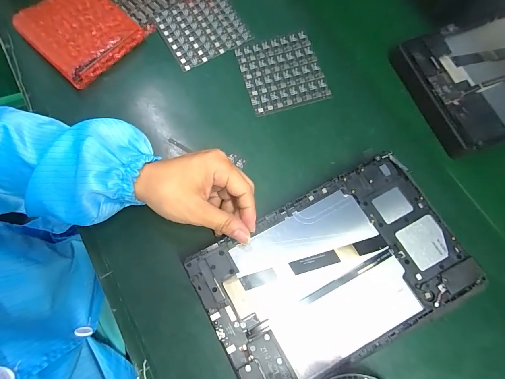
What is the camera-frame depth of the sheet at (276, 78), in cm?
36.1
